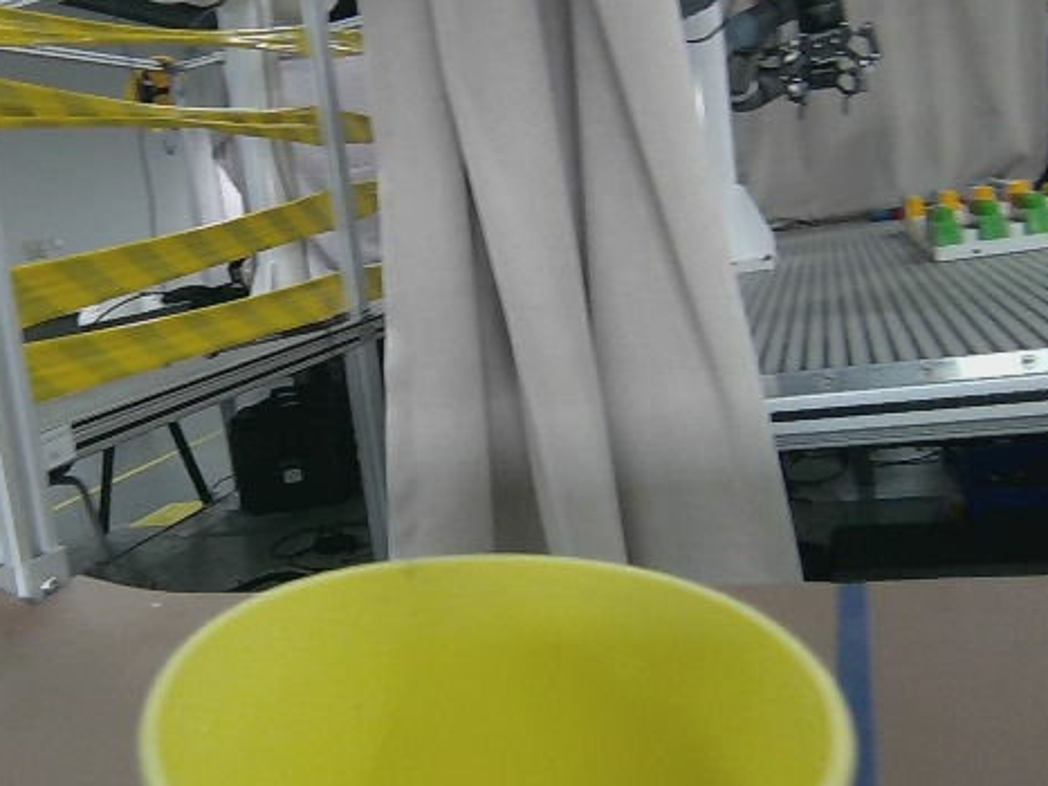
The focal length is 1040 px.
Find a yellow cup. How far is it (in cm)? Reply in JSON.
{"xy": [586, 748], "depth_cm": 14.5}
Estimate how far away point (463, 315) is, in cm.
99.4
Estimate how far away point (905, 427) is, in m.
0.93
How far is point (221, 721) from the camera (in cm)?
13.1
